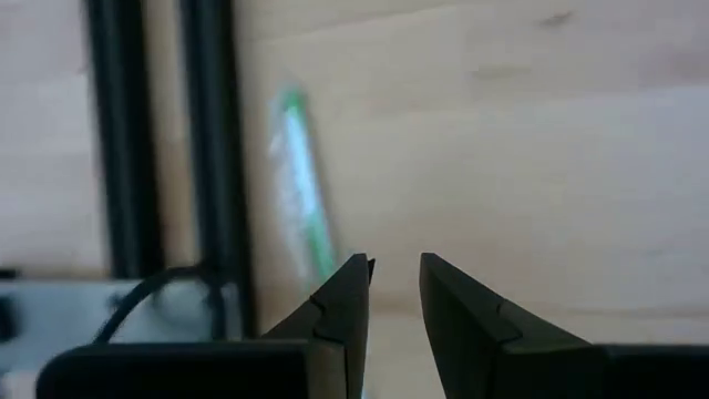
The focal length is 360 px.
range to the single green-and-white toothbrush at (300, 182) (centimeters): 17.6
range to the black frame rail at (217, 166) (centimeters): 17.3
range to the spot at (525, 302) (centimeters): 15.7
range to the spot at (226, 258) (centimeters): 17.2
